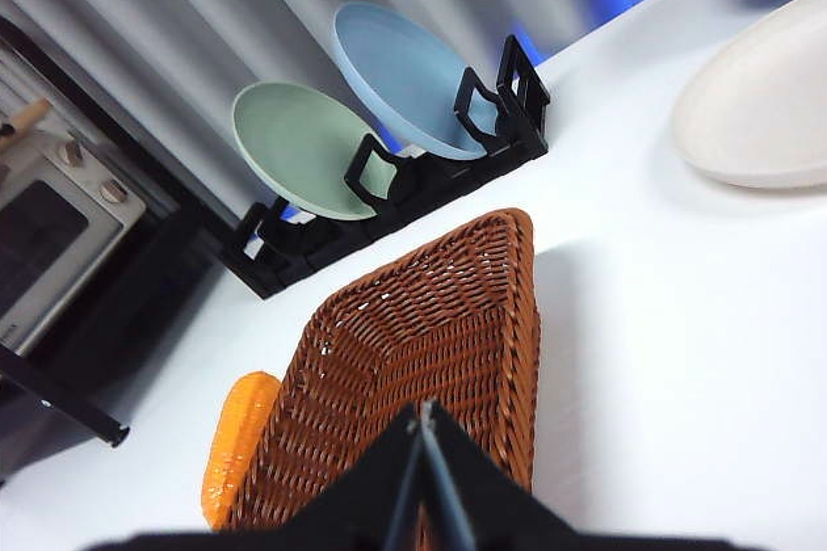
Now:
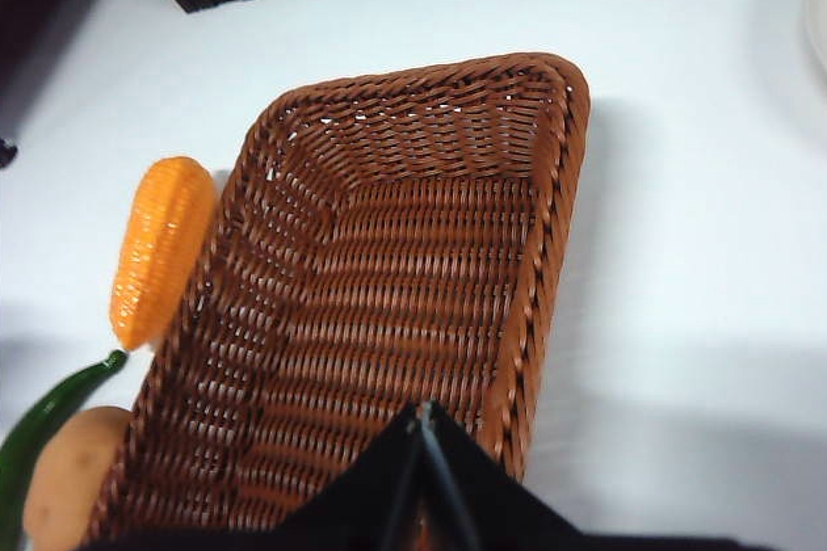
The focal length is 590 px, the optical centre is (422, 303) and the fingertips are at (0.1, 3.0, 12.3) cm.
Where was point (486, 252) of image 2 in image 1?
[485, 358]
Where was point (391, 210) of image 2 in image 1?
[419, 355]
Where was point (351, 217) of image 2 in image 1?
[389, 371]
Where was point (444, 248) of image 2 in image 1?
[461, 363]
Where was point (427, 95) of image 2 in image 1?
[427, 262]
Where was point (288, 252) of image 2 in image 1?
[341, 404]
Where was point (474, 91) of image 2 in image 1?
[458, 248]
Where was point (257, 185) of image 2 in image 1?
[314, 358]
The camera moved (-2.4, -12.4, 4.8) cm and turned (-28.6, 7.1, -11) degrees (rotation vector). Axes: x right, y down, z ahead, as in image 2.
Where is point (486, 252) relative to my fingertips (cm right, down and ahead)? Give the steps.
Same point in image 1: (485, 358)
Lens distortion: small
With the camera's turn undone = (485, 358) rotated by (28.6, -7.1, 11) degrees = (430, 56)
Shift in y = 56 - 252 = -196 px
Pixels from centre = 56 - 303 = -247 px
Depth = (focal length * move down - pixels from centre * move ahead) / shift = (590 * (-12.4) - (-247) * 4.8) / (-196) = (-7316 - (-1185.6)) / (-196) = -6130.4 / (-196) = 31.3 cm
Right of the camera = (x - centre x) * depth / focal length = (486 - 422) * 31.3 / 590 = 3.4 cm
Down from the camera = (y - centre y) * depth / focal length = (252 - 303) * 31.3 / 590 = -2.7 cm
Offset = (right, down, depth) - fingertips = (3.4, -2.7, 31.3) - (0.1, 3.0, 12.3) = (3.3, -5.7, 19.0) cm
Is that point where the fingertips would close? no
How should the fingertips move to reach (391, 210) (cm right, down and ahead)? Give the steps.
Same point in image 1: (419, 355)
Lens distortion: small
With the camera's turn undone = (419, 355) rotated by (28.6, -7.1, 11) degrees = (361, 37)
Shift in y = 37 - 210 = -173 px
Pixels from centre = 37 - 303 = -266 px
Depth = (focal length * move down - pixels from centre * move ahead) / shift = (590 * (-12.4) - (-266) * 4.8) / (-173) = (-7316 - (-1276.8)) / (-173) = -6039.2 / (-173) = 34.9 cm
Right of the camera = (x - centre x) * depth / focal length = (391 - 422) * 34.9 / 590 = -1.8 cm
Down from the camera = (y - centre y) * depth / focal length = (210 - 303) * 34.9 / 590 = -5.5 cm
Offset = (right, down, depth) - fingertips = (-1.8, -5.5, 34.9) - (0.1, 3.0, 12.3) = (-1.9, -8.5, 22.6) cm
Is that point where the fingertips would close? no
